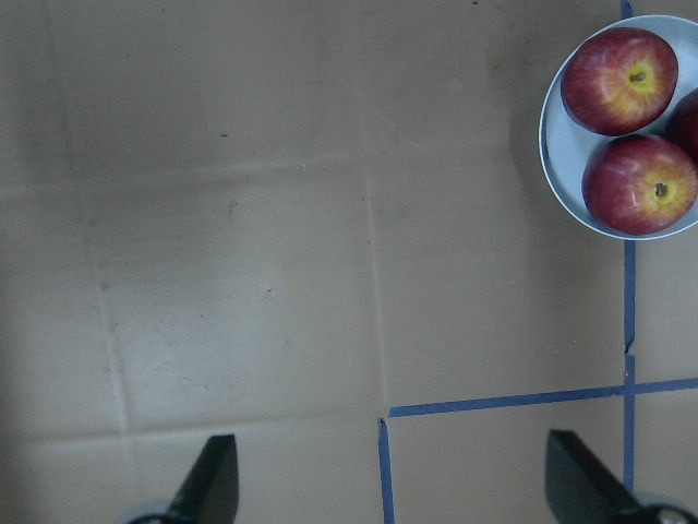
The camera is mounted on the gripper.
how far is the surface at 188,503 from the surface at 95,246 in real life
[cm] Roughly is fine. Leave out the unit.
39
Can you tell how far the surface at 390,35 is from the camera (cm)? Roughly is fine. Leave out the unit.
42
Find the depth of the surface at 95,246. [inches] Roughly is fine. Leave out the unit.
18
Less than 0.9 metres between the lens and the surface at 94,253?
yes
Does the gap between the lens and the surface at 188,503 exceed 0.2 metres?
no
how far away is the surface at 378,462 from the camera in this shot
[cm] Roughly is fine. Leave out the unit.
48
